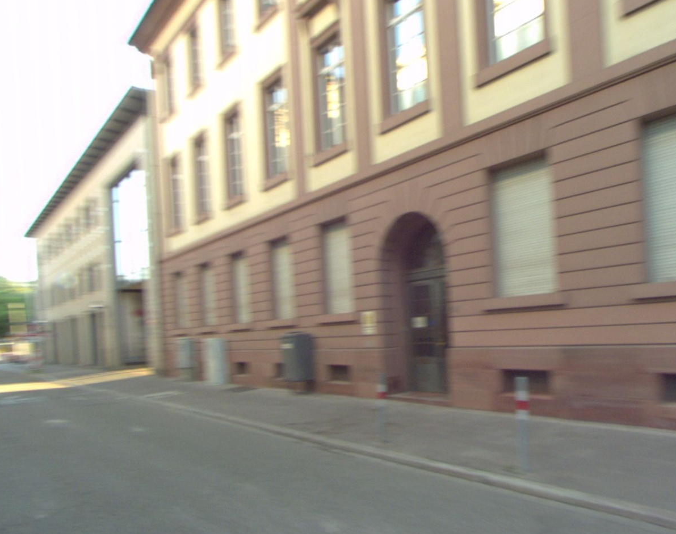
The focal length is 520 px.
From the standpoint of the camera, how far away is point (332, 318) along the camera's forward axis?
1278 centimetres

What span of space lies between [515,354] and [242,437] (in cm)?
497

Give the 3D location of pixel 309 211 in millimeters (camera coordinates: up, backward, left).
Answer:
(1281, -13262, 513)

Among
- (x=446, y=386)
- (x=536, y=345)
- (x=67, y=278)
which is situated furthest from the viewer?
(x=67, y=278)

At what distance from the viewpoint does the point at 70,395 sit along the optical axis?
67.7ft

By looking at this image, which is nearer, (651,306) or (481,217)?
(651,306)

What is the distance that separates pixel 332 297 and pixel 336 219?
189 centimetres

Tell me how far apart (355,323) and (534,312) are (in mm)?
4905

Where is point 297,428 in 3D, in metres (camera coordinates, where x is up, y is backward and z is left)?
(-2.89, -9.52, 0.66)

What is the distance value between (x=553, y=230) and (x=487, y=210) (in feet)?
4.95

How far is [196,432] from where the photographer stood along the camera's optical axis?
1048 cm

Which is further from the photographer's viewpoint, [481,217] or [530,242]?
[481,217]

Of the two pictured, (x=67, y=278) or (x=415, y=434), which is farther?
(x=67, y=278)

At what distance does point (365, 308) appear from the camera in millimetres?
11245

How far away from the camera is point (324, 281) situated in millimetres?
12934

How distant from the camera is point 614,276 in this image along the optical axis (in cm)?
621

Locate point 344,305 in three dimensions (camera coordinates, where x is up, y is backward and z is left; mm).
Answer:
(-904, -12408, -243)

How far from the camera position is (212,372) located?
1761cm

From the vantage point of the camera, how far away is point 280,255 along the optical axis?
1507 cm

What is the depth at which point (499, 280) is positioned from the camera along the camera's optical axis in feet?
27.1

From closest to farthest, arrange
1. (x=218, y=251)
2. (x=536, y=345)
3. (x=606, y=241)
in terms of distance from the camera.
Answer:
(x=606, y=241), (x=536, y=345), (x=218, y=251)

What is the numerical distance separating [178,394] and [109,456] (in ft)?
27.6

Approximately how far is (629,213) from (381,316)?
19.0 feet
